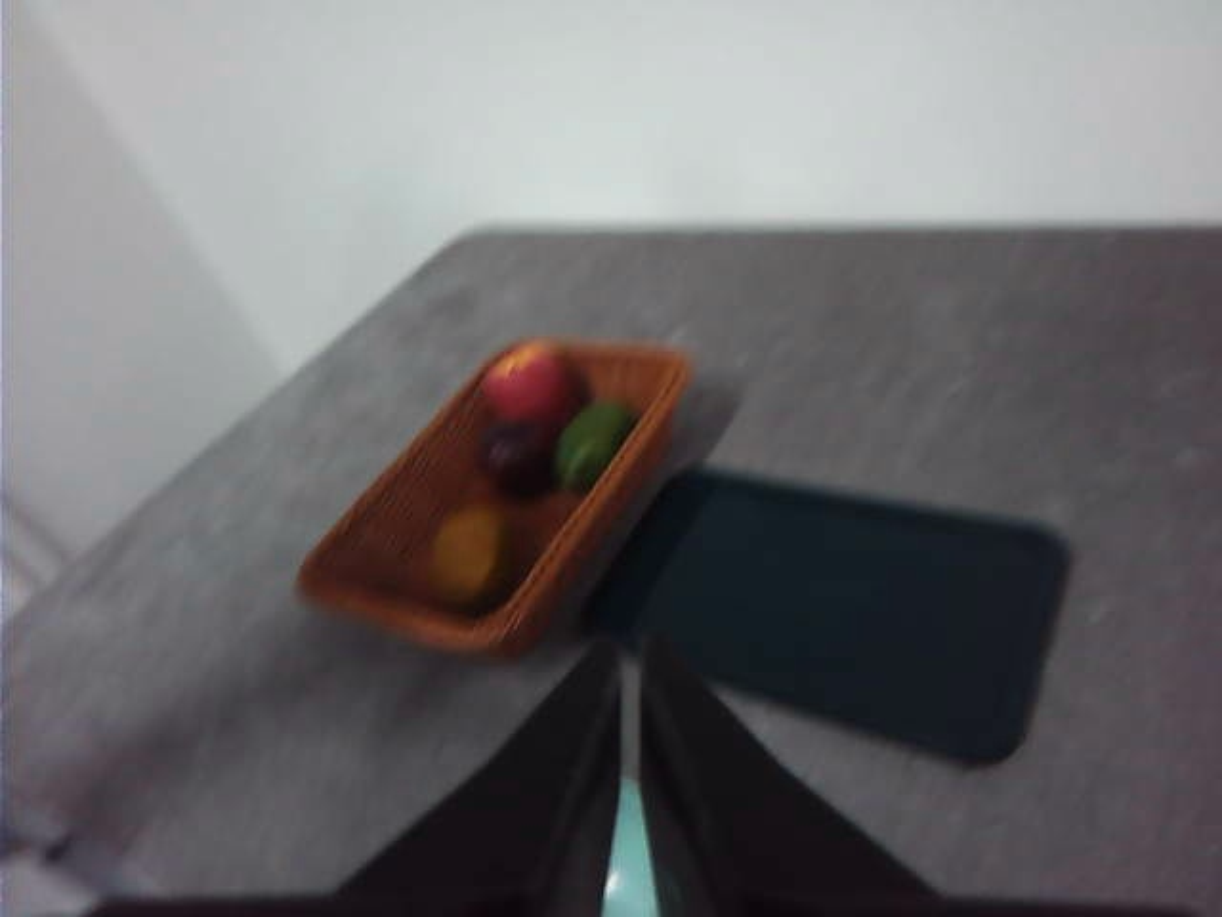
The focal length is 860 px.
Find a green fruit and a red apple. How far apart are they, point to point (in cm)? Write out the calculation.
Green fruit: pixel (596, 434), depth ≈ 61.5 cm
Red apple: pixel (531, 383), depth ≈ 66.6 cm
Difference in the image plane ≈ 6.6 cm
Depth difference = 66.6 - 61.5 = 5.1 cm
Distance = √(difference in the image plane² + depth difference²) = √(6.6² + 5.1²) = 8.3 cm
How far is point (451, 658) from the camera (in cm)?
57.9
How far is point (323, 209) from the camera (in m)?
1.201
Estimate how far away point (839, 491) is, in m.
0.586
